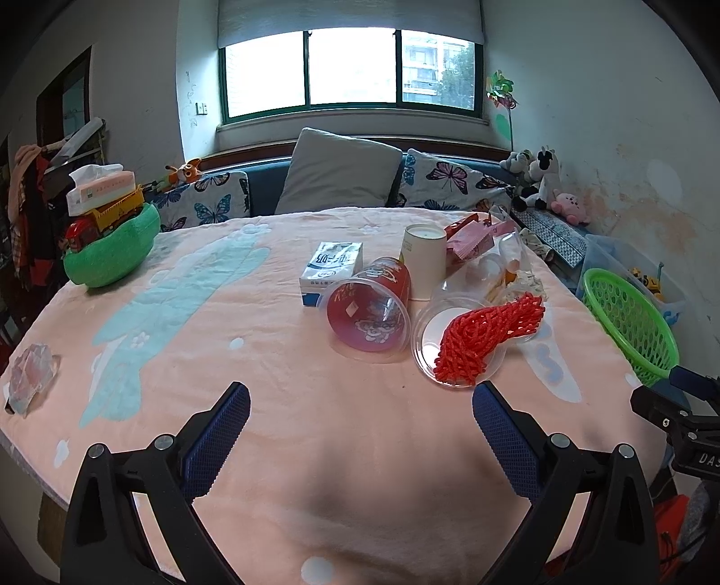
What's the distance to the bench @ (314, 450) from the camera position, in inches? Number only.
7.8
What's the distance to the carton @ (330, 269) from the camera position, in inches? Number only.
13.2
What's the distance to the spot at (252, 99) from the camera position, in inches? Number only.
61.9
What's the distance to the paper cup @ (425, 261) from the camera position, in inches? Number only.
12.9
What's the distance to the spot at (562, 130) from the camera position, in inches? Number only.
36.9
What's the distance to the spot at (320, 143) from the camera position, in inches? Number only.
44.2
